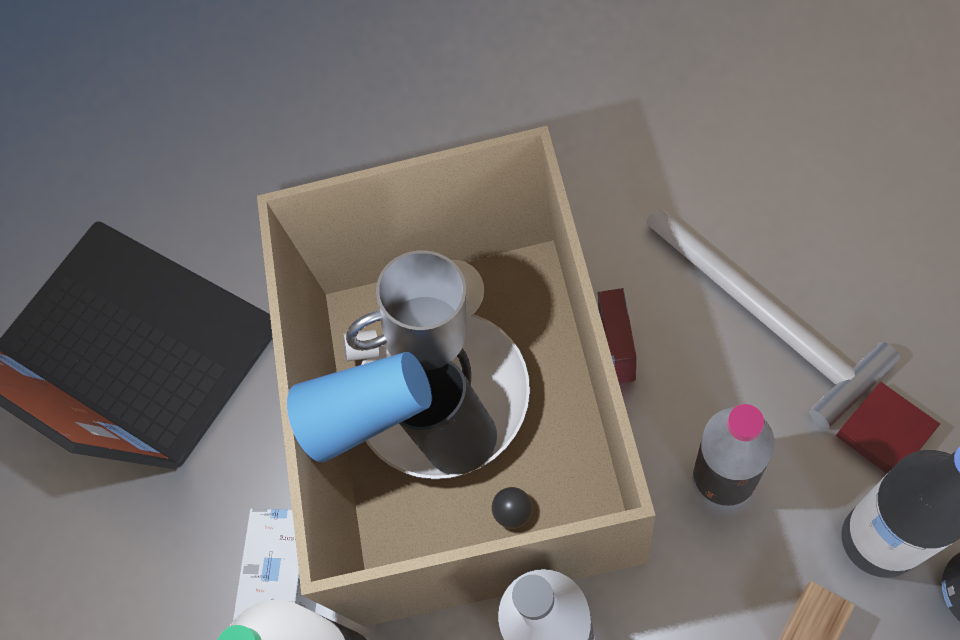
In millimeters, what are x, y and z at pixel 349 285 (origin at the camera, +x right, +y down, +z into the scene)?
(-156, -41, 1152)

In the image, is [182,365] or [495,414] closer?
[495,414]

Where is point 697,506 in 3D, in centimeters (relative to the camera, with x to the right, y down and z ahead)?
(22.7, 19.5, 100.3)

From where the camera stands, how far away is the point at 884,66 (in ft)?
3.914

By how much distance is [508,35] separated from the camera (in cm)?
129.0

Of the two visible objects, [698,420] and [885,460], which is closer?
[885,460]

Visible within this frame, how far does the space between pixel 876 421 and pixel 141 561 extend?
2.627 ft

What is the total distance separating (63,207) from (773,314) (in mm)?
909

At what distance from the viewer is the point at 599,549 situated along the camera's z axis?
871 mm

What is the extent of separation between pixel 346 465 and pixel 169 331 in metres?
0.291

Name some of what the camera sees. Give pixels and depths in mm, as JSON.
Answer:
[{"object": "laptop", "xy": [127, 353], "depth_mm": 1152}, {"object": "mug", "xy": [461, 429], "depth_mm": 932}]

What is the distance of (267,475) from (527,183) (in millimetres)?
435

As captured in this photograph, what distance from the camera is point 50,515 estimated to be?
109.3 centimetres

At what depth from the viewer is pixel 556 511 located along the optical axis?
101.7 centimetres

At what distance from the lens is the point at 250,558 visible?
3.181 ft

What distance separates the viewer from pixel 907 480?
0.784 metres

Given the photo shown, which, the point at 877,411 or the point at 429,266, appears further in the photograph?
the point at 877,411

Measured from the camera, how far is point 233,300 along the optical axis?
1.164 m
